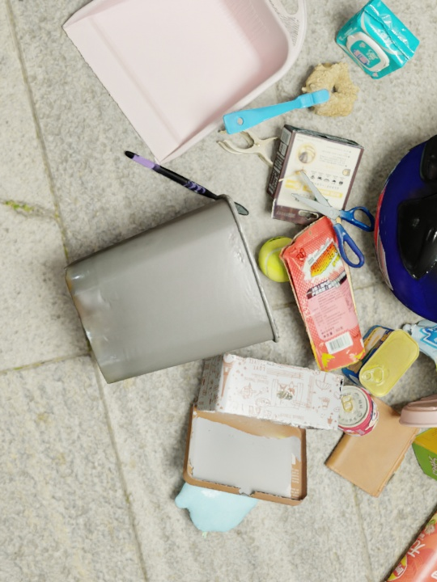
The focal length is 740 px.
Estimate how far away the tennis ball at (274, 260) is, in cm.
105.9
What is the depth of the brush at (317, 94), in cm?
101.6
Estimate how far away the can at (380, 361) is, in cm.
111.3
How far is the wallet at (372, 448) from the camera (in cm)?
115.2
